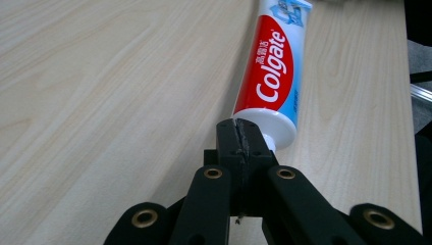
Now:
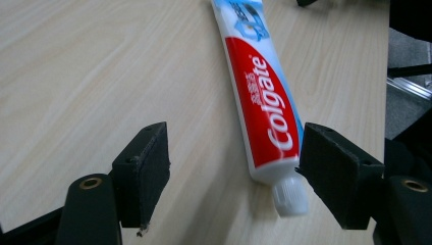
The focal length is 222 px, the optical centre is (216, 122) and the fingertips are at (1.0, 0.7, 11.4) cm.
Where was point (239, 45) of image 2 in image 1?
[267, 21]
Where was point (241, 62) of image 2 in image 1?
[262, 33]
